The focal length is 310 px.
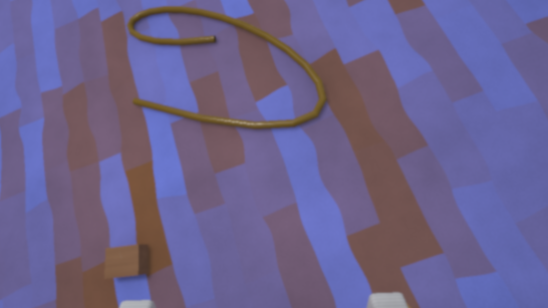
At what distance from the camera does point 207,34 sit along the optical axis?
0.744 feet

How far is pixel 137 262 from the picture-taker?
0.591 feet

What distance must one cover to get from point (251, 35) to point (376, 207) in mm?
140

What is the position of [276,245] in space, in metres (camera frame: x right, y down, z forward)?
(0.001, 0.051, 0.177)

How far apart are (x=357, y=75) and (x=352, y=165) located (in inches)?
2.23

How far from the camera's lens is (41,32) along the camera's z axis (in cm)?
26.2

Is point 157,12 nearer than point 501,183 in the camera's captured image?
No

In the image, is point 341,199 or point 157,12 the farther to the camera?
point 157,12

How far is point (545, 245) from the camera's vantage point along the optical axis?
0.501 feet

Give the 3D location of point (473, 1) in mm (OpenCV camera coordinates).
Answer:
(121, -92, 193)

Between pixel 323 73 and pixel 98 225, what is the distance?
17.5 cm

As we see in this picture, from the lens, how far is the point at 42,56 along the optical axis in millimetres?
254

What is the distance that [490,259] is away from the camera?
155mm

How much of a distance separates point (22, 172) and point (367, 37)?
26.0 cm

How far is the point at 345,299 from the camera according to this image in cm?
16.3

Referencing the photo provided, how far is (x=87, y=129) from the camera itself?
8.85 inches

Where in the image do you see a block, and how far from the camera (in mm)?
(125, 261), 181 mm
